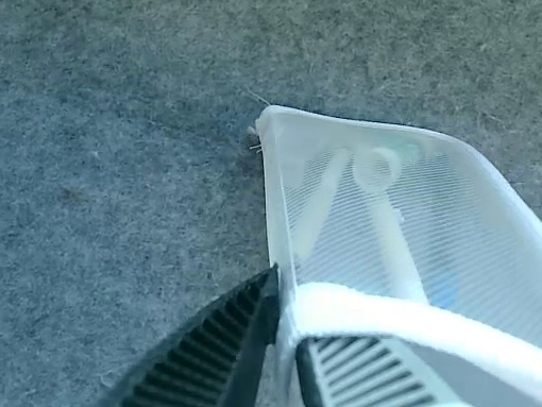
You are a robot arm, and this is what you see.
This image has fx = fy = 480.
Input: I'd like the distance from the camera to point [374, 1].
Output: I'd say 12.2 inches.
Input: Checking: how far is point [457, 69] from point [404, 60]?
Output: 1.3 inches
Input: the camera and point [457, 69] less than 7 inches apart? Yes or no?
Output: no
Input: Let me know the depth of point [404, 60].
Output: Maybe 11.9 inches.
